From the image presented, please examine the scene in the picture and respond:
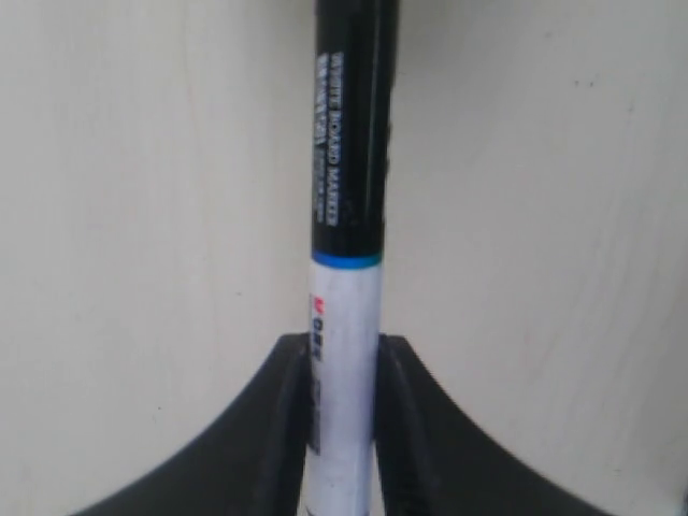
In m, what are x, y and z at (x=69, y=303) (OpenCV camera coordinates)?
(-0.086, 0.022, 0.168)

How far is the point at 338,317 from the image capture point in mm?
99

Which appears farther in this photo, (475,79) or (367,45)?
(475,79)

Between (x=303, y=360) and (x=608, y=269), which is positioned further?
(x=608, y=269)

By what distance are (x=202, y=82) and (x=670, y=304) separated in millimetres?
165

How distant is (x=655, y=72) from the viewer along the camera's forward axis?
0.152 m

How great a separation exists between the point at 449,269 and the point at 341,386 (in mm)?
82

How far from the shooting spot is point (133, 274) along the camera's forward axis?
0.542 feet

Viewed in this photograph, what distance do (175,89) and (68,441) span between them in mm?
127

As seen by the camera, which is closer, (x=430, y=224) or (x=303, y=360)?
(x=303, y=360)

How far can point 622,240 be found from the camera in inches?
6.66

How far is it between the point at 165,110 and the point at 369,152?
84 millimetres

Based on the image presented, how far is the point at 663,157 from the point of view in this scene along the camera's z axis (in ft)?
0.526

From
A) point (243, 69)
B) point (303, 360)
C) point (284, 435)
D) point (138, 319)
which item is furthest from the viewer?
point (138, 319)

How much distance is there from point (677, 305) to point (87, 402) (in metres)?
0.201

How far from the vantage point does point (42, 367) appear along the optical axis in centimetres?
17.5

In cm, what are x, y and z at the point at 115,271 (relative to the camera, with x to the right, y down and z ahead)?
(-7.0, 1.2, 16.5)

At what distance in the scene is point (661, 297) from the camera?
177mm

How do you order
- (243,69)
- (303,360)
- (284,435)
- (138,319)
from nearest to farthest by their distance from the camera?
(284,435), (303,360), (243,69), (138,319)

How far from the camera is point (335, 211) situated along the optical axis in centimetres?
9.2

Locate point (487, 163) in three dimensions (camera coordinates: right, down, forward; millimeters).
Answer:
(43, -21, 158)

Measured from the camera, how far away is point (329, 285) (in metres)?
0.097

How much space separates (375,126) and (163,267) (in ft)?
0.336
